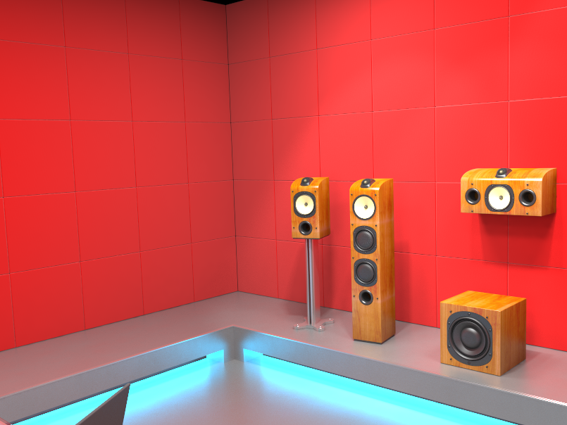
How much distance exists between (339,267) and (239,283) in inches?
46.2

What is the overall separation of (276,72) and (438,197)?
5.72 feet

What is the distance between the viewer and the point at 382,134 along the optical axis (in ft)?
14.5

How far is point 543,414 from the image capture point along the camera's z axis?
3.00 metres

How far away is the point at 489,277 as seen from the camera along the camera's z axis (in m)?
3.96

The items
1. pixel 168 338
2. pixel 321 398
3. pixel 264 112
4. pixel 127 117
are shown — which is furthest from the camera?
pixel 264 112

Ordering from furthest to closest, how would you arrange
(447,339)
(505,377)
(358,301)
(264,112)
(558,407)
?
(264,112), (358,301), (447,339), (505,377), (558,407)

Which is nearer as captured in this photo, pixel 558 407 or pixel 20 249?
pixel 558 407

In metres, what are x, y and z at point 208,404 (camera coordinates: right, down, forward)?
(-0.45, 1.15, 3.73)

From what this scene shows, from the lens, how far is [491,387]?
317 centimetres

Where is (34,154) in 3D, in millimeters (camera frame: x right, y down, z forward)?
(-1662, -387, 4210)

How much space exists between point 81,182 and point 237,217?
59.1 inches

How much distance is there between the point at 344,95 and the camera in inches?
181

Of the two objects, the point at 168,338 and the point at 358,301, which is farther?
the point at 168,338

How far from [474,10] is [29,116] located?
295 cm

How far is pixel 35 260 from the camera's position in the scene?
425 centimetres

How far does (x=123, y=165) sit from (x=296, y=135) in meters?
1.35

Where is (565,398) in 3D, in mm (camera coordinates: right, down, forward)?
(1370, 906, 2997)

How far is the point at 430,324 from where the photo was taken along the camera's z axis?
429 centimetres

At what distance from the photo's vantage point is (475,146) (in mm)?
3943

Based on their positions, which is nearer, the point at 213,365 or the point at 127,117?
the point at 213,365

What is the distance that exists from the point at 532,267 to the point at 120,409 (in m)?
3.02

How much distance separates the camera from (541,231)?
12.2 feet
